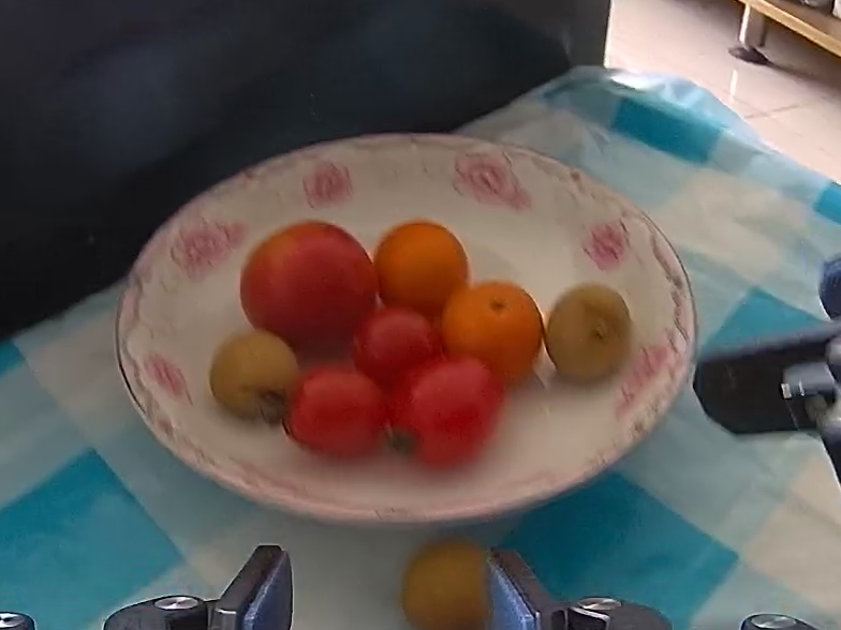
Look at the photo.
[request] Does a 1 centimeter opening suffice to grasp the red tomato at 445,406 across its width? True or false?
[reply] false
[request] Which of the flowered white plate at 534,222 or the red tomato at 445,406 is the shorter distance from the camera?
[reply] The red tomato.
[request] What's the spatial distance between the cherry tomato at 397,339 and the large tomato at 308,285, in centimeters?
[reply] Around 3.3 centimeters, point to point.
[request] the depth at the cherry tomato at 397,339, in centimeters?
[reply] Around 23.5 centimeters.
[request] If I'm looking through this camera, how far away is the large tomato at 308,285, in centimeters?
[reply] That's 24.2 centimeters.
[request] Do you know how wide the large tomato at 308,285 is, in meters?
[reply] About 0.041 meters across.
